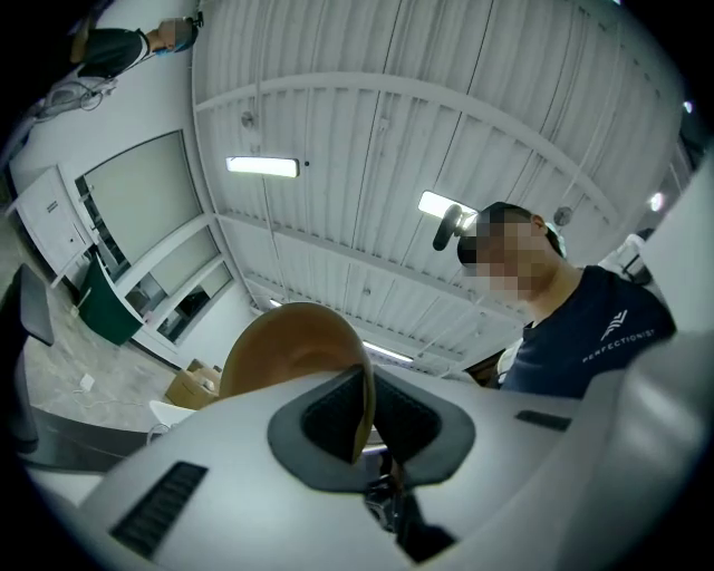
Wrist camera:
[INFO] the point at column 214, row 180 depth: 2.11 meters.
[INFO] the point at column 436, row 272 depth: 2.18 meters.
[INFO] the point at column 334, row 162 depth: 1.61 meters.
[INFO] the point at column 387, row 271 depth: 2.20 meters.
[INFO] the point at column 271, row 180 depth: 1.97 meters.
